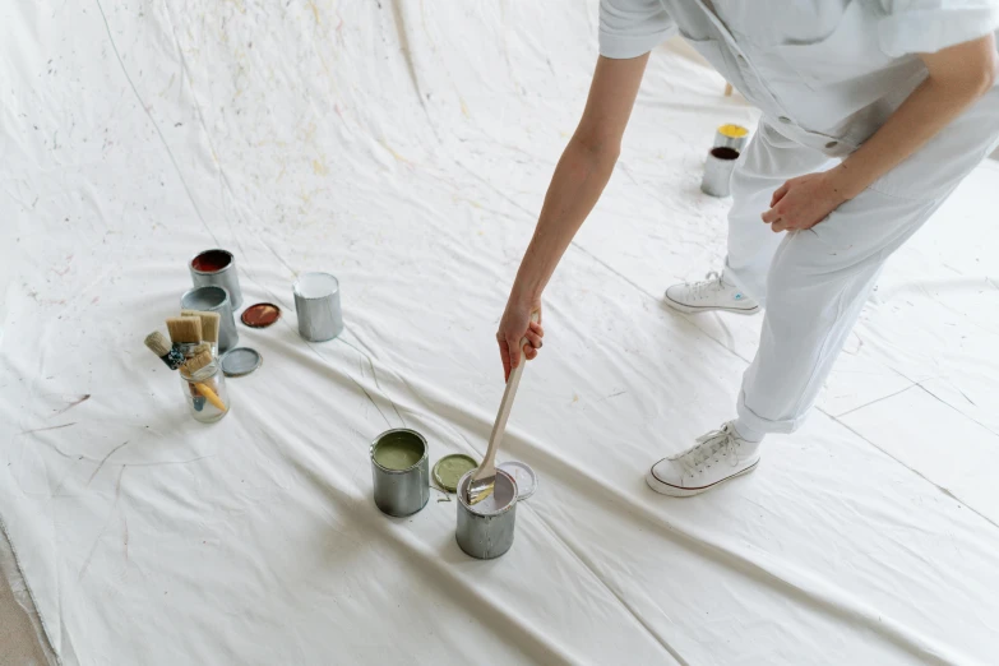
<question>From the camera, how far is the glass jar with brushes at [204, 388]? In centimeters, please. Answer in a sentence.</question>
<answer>In this image, the depth of the glass jar with brushes at [204, 388] is roughly 185.4 cm.</answer>
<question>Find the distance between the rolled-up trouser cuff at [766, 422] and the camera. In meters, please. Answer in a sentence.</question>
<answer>The rolled-up trouser cuff at [766, 422] lies at roughly 1.810 m from the camera.</answer>
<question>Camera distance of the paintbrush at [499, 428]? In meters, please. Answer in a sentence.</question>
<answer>The estimated depth of the paintbrush at [499, 428] from the camera is 1.676 m.</answer>
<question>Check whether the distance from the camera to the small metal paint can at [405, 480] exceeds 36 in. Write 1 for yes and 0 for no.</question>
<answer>1</answer>
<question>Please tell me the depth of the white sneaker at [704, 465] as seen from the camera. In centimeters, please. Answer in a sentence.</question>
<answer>From the viewpoint of this photo, the white sneaker at [704, 465] is 186.5 cm away.</answer>
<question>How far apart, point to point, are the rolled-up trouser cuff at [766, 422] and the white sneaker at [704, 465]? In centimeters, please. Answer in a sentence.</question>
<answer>Between the rolled-up trouser cuff at [766, 422] and the white sneaker at [704, 465], the distance is 15.5 cm.</answer>
